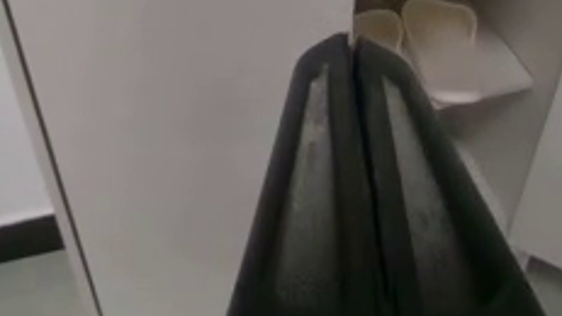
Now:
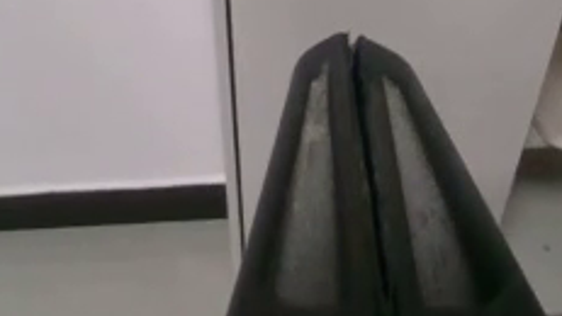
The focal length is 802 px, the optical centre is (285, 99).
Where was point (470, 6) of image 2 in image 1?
[262, 0]
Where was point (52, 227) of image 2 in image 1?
out of view
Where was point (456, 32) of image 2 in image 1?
[254, 27]
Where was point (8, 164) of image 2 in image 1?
out of view
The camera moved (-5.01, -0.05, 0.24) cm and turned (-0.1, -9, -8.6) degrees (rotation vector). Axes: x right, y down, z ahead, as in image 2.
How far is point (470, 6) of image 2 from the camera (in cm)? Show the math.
Same point in image 1: (262, 0)
Lens distortion: small
Without the rotation = (262, 0) rotated by (0.1, 9, 8.6) degrees = (403, 5)
Disparity in x = 403 - 470 = -67 px
Pixels from centre = 403 - 285 = 118 px
Depth = (focal length · move right - pixels from centre · move ahead) / disparity = (802 · (-5.01) - 118 · 0.24) / (-67) = (-4018.02 - 28.32) / (-67) = -4046.34 / (-67) = 60.4 cm
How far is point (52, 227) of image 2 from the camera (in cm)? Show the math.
Same point in image 1: out of view, so can't triangulate
Depth by eye ≈ 119.7 cm
